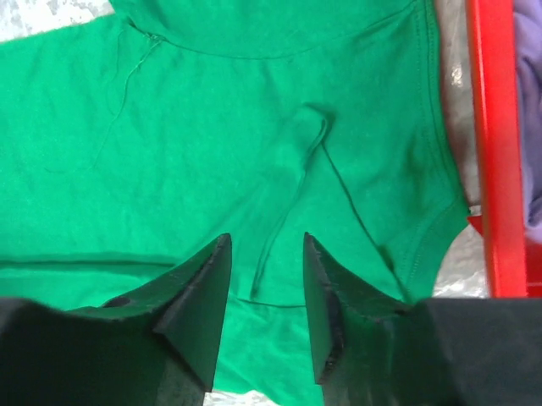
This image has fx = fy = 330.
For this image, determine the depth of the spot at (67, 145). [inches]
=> 11.2 in, roughly.
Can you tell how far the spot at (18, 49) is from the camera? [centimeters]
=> It's roughly 27.2 cm from the lens.
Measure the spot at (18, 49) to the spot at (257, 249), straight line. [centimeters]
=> It's about 25.7 cm.
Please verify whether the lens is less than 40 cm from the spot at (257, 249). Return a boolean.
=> True
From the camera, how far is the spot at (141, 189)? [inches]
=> Around 10.9 in.
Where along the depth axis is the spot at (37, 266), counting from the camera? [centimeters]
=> The spot at (37, 266) sits about 33.1 cm away.
